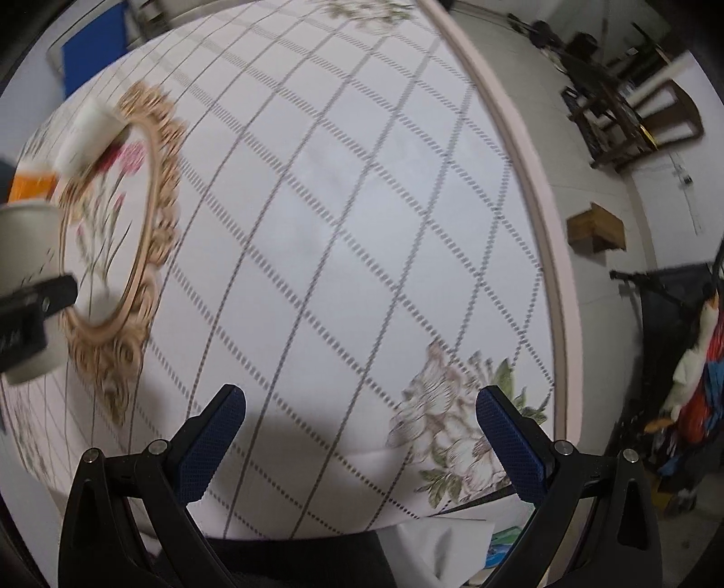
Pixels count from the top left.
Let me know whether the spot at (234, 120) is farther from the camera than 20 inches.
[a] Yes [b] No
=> b
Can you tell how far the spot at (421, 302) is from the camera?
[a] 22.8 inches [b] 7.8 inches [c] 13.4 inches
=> b
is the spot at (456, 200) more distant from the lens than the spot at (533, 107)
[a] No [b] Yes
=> a
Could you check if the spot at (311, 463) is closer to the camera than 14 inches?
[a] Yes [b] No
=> a
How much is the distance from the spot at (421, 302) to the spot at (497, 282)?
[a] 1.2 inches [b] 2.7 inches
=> b
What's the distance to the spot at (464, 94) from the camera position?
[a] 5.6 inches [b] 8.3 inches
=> b
